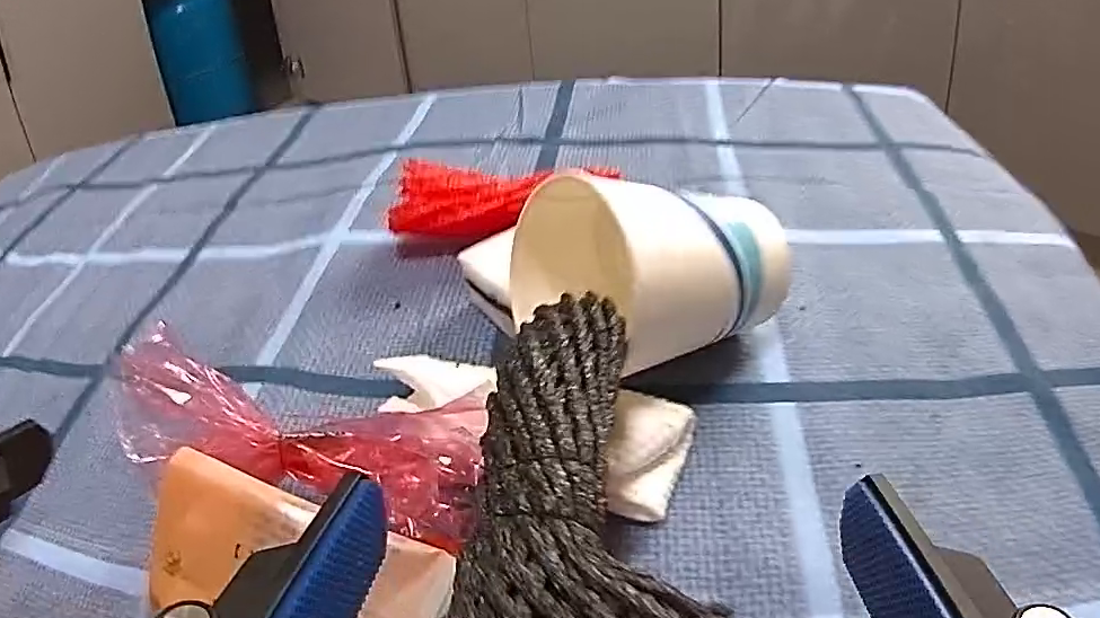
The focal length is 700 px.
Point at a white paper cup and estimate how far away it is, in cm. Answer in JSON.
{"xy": [693, 266], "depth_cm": 22.0}
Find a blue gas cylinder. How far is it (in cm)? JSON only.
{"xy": [198, 42], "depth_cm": 157.2}
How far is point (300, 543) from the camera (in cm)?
8.8
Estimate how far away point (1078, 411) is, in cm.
22.4
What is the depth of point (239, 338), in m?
0.292
